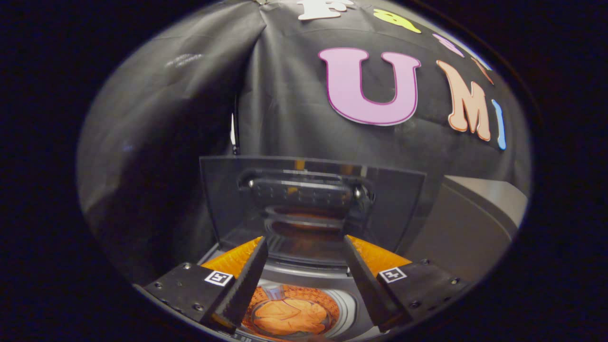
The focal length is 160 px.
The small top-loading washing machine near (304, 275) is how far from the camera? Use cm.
roughly 21.8 cm
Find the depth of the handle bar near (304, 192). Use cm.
roughly 19.1 cm
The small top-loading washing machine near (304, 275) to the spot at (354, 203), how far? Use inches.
roughly 6.7 in
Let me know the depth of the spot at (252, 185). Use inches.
roughly 8.1 in
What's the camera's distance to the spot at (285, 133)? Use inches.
roughly 17.8 in
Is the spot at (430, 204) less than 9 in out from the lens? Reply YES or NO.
NO
